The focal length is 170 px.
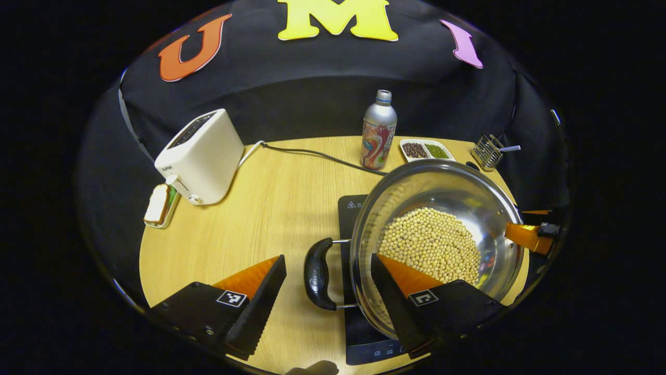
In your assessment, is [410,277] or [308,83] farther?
[308,83]

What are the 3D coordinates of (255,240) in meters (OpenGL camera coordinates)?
(-0.129, -0.097, -0.249)

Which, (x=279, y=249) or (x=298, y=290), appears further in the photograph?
(x=279, y=249)

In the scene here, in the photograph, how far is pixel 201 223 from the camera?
0.264 meters

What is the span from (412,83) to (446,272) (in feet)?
1.818

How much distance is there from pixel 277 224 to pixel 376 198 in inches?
7.34

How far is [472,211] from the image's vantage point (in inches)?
7.16

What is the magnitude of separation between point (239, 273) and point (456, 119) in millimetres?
769

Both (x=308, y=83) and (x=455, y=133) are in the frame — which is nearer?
(x=308, y=83)

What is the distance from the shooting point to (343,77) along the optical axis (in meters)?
0.363

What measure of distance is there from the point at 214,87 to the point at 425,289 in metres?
0.636

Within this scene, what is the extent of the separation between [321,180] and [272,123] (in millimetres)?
294

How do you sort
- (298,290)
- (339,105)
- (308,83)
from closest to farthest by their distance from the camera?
(298,290) < (308,83) < (339,105)

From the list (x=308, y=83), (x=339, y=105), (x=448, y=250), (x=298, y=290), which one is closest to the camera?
(x=448, y=250)

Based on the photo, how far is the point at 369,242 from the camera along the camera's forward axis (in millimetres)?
161

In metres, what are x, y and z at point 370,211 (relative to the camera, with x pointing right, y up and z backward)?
(0.037, -0.022, -0.150)

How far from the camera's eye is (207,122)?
0.248 m

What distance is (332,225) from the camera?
26.7cm

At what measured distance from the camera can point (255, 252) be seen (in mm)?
235

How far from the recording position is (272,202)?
0.301 m

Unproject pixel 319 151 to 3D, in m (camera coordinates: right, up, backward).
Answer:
(-0.028, 0.104, -0.391)

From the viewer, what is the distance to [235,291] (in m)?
0.070

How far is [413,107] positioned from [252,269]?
2.020ft
